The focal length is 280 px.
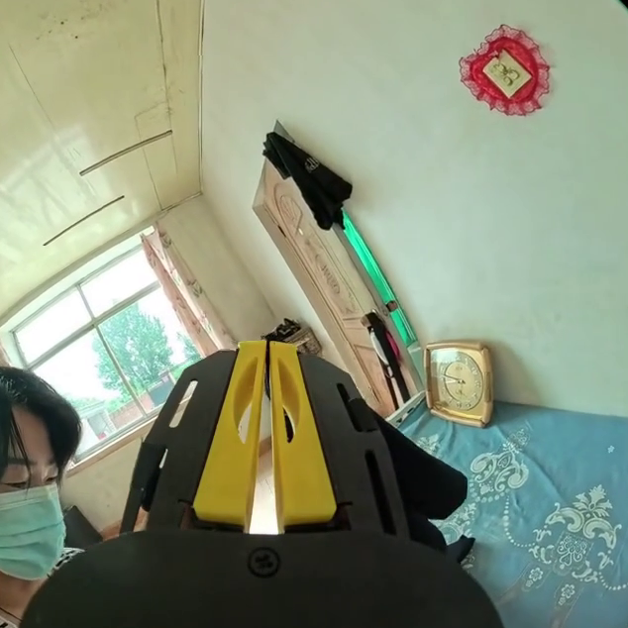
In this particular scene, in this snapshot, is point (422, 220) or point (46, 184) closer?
point (422, 220)

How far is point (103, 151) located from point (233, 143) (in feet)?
4.223

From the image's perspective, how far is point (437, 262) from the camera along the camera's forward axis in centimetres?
132.1

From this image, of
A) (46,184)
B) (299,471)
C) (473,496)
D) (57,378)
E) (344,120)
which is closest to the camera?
(299,471)

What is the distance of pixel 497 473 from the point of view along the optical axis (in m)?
0.925

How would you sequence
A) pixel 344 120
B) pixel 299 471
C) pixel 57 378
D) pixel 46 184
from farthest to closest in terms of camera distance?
1. pixel 57 378
2. pixel 46 184
3. pixel 344 120
4. pixel 299 471

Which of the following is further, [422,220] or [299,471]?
[422,220]

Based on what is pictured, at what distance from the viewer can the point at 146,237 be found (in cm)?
328.8

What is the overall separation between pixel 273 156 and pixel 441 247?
3.947ft

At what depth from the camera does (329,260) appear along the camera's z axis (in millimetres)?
2085

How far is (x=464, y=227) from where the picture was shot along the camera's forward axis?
1.092 metres

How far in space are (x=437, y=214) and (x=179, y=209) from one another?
3.528 metres

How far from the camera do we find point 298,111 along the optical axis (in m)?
1.442

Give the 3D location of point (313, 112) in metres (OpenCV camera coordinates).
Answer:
(0.041, -1.144, 1.369)

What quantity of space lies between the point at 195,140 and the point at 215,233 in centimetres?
130.0

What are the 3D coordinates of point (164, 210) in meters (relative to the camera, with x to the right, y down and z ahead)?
(-2.066, -1.547, 3.465)

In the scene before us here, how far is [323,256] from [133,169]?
236.4 centimetres

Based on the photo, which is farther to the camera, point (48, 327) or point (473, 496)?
point (48, 327)

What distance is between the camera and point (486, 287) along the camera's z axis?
3.720 ft

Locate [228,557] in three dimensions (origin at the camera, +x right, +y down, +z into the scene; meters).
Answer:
(-0.014, 0.046, 0.038)

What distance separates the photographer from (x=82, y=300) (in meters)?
3.128

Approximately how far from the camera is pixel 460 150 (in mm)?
910

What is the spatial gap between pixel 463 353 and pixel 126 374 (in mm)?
3930
